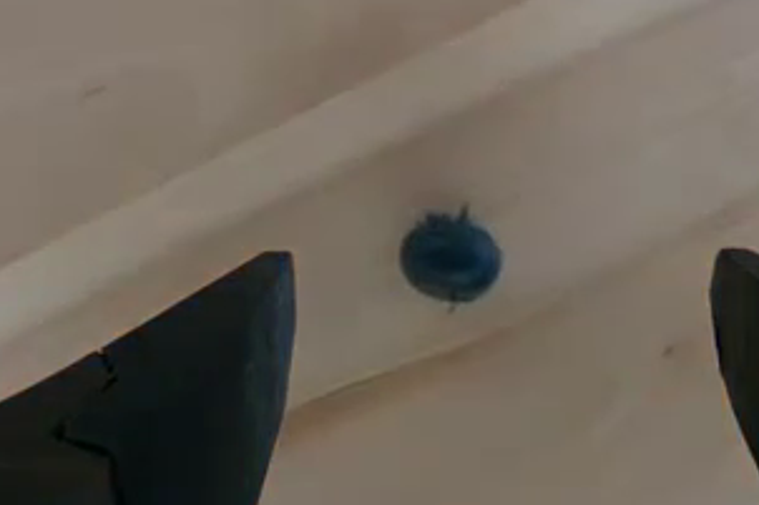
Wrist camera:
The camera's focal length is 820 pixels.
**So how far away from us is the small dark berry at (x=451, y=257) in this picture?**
That's 5.3 in.

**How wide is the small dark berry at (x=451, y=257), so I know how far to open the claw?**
0.6 in

